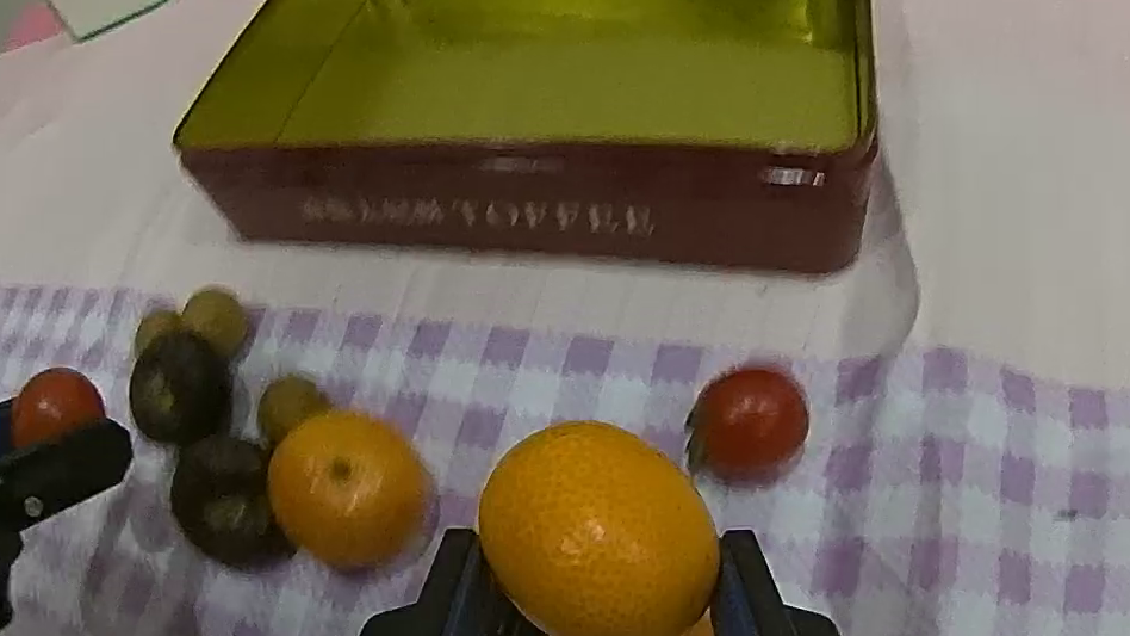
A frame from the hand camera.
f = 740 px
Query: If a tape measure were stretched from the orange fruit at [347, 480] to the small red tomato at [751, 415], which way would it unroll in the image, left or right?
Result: right
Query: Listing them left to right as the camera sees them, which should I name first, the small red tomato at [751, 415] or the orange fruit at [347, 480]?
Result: the orange fruit
